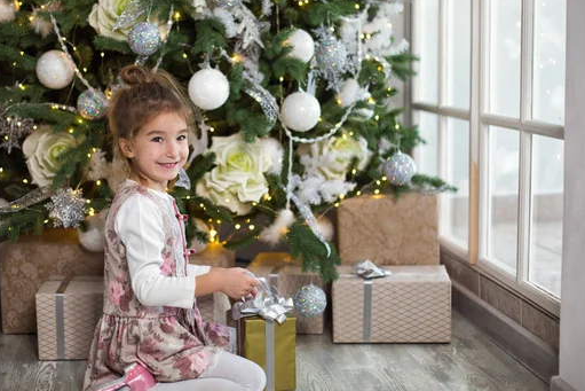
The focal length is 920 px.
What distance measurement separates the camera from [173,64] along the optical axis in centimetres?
326

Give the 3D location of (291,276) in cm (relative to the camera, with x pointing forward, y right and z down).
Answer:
(331, 0, 29)

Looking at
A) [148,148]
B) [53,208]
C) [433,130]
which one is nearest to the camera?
[148,148]

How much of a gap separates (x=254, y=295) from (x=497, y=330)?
0.96m

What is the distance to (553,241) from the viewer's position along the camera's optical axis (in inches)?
182

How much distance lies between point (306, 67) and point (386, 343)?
1.01 metres

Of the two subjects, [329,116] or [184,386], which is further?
[329,116]

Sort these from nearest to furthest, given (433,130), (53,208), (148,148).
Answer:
(148,148), (53,208), (433,130)

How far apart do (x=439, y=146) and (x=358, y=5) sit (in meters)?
0.73

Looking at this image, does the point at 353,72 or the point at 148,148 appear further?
the point at 353,72

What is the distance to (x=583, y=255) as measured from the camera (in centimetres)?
241

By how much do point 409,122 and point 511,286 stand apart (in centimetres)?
119

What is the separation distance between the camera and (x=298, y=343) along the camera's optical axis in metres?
3.26

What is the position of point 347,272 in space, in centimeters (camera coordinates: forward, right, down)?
(334, 20, 28)

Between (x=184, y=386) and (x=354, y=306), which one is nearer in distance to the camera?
(x=184, y=386)

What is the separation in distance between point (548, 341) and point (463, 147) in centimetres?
112

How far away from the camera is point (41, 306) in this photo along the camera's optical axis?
3.08 meters

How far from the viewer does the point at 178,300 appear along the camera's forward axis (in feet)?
8.54

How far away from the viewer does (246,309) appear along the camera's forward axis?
2827 mm

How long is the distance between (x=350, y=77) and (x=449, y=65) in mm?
497

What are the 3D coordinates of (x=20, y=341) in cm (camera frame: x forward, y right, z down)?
(331, -98, 52)

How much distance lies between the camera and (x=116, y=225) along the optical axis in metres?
2.65

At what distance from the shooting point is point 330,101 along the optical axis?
3410 mm
